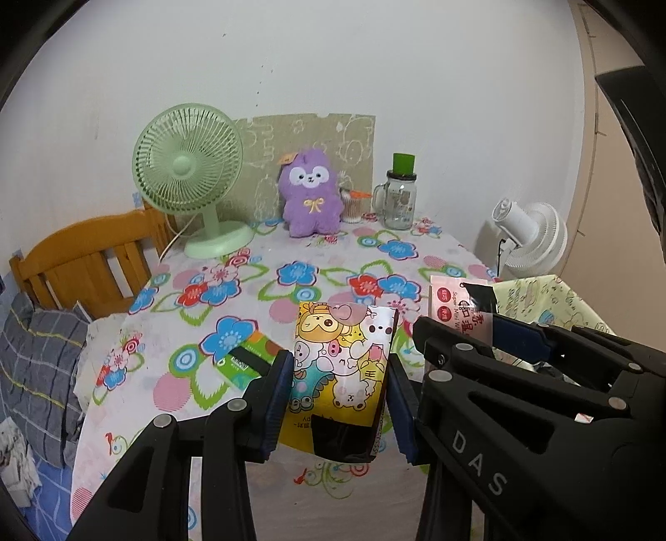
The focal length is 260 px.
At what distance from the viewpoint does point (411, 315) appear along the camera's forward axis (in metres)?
0.357

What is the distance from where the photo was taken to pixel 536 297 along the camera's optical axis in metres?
0.278

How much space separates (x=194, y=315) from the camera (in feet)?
1.147

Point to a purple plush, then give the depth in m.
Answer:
(310, 194), 0.535 m

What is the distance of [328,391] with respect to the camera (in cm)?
10.2

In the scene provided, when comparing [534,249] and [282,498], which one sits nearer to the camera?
[282,498]

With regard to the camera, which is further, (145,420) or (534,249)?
(534,249)

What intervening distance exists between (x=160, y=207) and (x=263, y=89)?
0.373 meters

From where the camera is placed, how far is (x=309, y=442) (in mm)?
94

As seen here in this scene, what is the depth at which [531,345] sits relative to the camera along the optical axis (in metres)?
0.100

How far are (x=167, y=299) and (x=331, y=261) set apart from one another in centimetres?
31.3

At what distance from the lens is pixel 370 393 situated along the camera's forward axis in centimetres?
10.1

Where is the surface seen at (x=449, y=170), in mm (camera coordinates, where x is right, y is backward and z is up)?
(354, -678, 374)

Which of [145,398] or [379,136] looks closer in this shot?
[145,398]

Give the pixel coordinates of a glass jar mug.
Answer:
(400,200)

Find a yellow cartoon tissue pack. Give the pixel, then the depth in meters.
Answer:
(341, 366), 0.107 meters

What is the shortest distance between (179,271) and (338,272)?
1.068 ft

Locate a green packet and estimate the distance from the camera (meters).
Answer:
[246, 360], 0.262 meters

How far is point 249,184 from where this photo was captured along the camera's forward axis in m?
0.601

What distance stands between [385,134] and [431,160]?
0.537 ft

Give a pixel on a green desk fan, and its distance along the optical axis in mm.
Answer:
(190, 175), 357 mm

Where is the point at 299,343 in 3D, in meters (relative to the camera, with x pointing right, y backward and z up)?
(-0.016, -0.113, -0.024)
